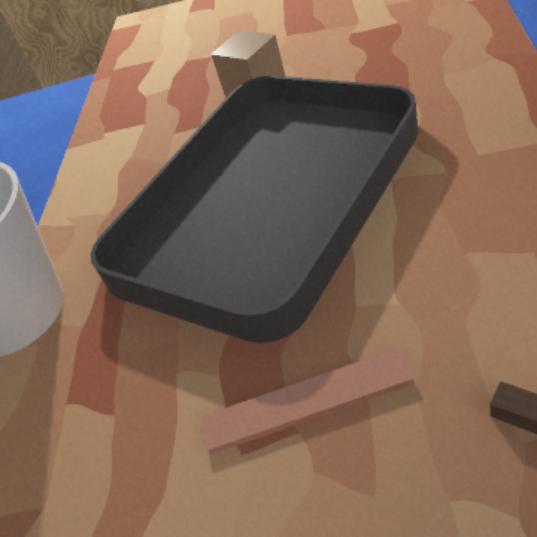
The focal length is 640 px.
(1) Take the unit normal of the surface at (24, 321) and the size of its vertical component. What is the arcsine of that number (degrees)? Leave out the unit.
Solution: 10
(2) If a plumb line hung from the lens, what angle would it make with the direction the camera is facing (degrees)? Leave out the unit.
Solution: 46
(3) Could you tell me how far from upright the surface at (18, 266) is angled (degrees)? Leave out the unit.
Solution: 10
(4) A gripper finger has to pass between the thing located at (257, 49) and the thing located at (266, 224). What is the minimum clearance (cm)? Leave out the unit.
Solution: 0.5
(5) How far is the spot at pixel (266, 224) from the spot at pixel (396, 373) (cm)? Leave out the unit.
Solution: 12.6
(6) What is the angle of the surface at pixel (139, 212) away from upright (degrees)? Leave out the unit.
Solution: 1
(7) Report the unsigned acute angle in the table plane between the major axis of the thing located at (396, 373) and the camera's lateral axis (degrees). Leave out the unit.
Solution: 14
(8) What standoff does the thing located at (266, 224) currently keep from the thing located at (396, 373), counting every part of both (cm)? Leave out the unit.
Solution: 3.0
